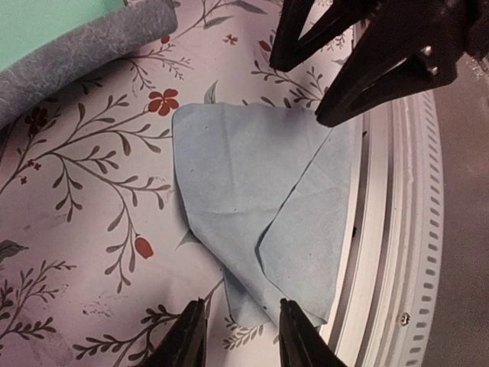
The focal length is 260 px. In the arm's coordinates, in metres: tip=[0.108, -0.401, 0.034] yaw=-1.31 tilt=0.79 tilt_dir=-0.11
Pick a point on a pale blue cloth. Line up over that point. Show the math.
Pale blue cloth: pixel (262, 172)
Spot straight below the gripper: (224, 300)
Gap right in the image ≈ 0.021 m
Gap up in the image ≈ 0.068 m
Image right, in the arm's axes = (cos(yaw), sin(yaw)) = (cos(-1.31), sin(-1.31)) = (0.258, -0.966)
Image up, in the arm's axes = (-sin(yaw), cos(yaw)) = (0.966, 0.258)
Move = gap right × image right + gap up × image up = 0.021 × (0.258, -0.966) + 0.068 × (0.966, 0.258) = (0.071, -0.003) m
Target = tip + move = (0.108, -0.401) + (0.071, -0.003) = (0.179, -0.404) m
Length of the move = √(0.071² + (-0.003)²) = 0.071 m
Lined up to begin with (within 0.02 m)? 0.071 ≥ 0.02, so no
